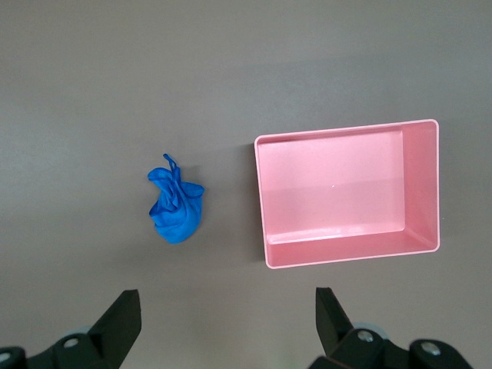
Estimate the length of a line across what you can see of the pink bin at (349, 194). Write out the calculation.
Actual size ≈ 33.6 cm
Opposite edges: (261, 202), (437, 185)
Size in pixels = √((437 - 261)² + (202 - 185)²) = 177 px
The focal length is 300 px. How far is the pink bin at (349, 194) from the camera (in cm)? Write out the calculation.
Distance from the camera = focal length · actual size / size in pixels = 300 · 33.6 / 177 = 56.9 cm
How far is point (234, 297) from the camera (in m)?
0.656
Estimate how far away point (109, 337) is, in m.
0.117
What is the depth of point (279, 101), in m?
0.593
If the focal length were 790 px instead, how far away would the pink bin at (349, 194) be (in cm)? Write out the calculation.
Distance from the camera = focal length · actual size / size in pixels = 790 · 33.6 / 177 = 150.0 cm
